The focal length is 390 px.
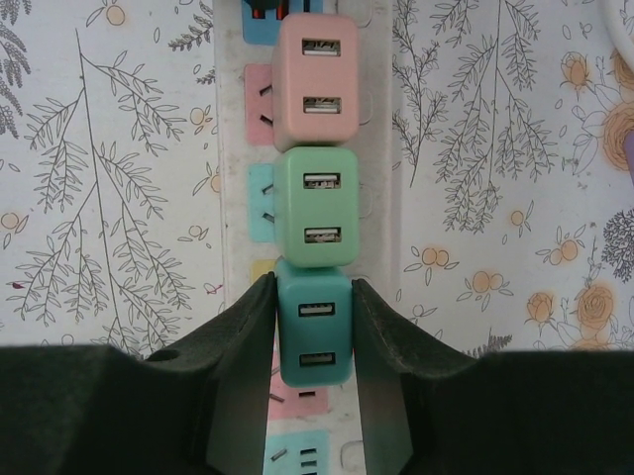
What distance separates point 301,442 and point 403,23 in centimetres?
21.8

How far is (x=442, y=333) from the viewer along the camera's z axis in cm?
22.6

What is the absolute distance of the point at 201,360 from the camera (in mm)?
70

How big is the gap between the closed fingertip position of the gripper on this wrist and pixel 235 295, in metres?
0.043

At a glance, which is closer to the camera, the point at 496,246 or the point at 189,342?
the point at 189,342

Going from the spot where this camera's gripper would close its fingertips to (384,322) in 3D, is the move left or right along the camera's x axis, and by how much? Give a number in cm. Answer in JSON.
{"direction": "right", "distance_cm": 1.8}

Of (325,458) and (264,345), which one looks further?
(325,458)

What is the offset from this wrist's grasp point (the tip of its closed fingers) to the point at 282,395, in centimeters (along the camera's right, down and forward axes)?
(-1.5, 5.5, 3.1)

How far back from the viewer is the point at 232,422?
62 mm

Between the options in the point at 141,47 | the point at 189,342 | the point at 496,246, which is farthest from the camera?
the point at 496,246

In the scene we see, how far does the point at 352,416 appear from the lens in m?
0.188

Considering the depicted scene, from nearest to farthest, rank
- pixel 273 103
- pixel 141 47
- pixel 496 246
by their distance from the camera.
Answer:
pixel 273 103 < pixel 141 47 < pixel 496 246

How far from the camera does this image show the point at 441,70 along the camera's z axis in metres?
0.209

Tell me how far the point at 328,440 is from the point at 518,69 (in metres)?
0.223

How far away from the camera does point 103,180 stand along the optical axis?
185 millimetres

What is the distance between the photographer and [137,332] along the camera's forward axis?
0.196 metres

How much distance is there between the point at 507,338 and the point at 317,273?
16.0cm

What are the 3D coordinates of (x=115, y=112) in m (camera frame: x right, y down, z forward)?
(-0.096, -0.059, 0.183)

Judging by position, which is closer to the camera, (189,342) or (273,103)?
(189,342)

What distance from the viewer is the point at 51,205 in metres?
0.182

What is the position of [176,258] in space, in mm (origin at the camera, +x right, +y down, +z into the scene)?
(-71, 11, 195)

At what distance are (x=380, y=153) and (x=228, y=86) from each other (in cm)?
7.9

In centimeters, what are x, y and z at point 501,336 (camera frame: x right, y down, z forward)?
(11.0, 6.1, 23.4)

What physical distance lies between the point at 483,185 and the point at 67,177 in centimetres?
21.6

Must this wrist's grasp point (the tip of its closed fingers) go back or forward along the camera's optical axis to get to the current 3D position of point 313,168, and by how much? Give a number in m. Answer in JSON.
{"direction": "back", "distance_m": 0.023}

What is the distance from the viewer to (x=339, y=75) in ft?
0.410

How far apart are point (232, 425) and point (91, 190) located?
0.537ft
